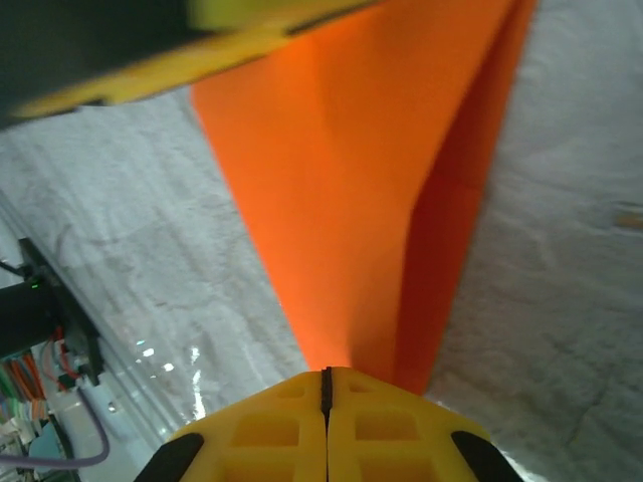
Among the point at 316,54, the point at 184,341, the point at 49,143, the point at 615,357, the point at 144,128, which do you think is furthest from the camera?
the point at 49,143

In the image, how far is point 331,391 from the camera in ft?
0.257

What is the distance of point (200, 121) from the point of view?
13.2 cm

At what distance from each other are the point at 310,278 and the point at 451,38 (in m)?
0.070

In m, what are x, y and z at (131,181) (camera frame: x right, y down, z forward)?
(-0.093, -0.029, 0.188)

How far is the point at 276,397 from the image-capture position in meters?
0.076

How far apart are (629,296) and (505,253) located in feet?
0.065

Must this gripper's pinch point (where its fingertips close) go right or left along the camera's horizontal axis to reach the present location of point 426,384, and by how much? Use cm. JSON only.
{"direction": "right", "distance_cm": 2.4}

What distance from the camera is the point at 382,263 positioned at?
92 millimetres

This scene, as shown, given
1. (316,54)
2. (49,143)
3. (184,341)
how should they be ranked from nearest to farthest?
(316,54) < (184,341) < (49,143)

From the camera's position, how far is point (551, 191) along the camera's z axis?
0.066m

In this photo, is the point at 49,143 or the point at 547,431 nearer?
the point at 547,431

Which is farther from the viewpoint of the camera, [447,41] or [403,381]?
[403,381]

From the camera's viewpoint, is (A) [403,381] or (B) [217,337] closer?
(A) [403,381]

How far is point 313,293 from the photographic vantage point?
4.48 inches

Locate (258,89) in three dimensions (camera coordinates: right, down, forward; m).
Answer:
(-0.017, -0.041, 0.106)

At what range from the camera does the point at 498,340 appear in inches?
3.14

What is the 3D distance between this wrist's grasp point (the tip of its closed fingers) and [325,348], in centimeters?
2.4

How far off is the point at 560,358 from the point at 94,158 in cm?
23.2

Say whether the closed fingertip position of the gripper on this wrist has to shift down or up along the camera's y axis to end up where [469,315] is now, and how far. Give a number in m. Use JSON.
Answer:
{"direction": "up", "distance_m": 0.020}

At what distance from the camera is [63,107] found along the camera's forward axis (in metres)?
0.055

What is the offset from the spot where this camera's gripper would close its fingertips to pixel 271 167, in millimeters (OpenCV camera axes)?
(-16, -57, 18)

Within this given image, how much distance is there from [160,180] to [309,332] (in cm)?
9.7

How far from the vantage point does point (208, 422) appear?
0.068 metres

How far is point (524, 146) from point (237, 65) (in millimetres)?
75

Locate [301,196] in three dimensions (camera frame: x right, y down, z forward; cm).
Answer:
(-0.6, -1.2, 10.6)

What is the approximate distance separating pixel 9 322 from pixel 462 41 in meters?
0.425
